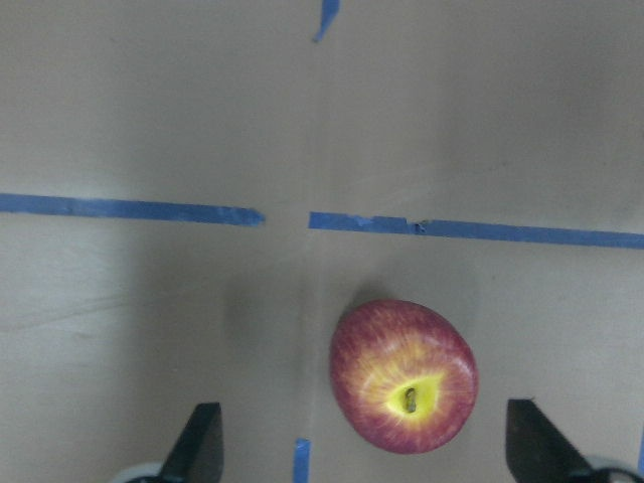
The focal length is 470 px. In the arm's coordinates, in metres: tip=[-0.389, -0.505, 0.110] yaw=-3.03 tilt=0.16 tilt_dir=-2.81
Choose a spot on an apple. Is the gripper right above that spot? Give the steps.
Apple: at (404, 367)
Spot straight below the gripper: (315, 322)
Gap right in the picture ≈ 0.035 m
Gap up in the picture ≈ -0.008 m
Picture right, in the arm's axes = (cos(yaw), sin(yaw)) = (cos(-3.03), sin(-3.03)) = (-0.994, -0.111)
Picture up, in the arm's axes = (-sin(yaw), cos(yaw)) = (0.111, -0.994)
Move = gap right × picture right + gap up × picture up = 0.035 × (-0.994, -0.111) + (-0.008) × (0.111, -0.994) = (-0.036, 0.004) m
New position = tip + move = (-0.389, -0.505) + (-0.036, 0.004) = (-0.425, -0.501) m
Distance to move = √((-0.036)² + 0.004²) = 0.036 m
Lined up (within 0.02 m)? 0.036 ≥ 0.02, so no
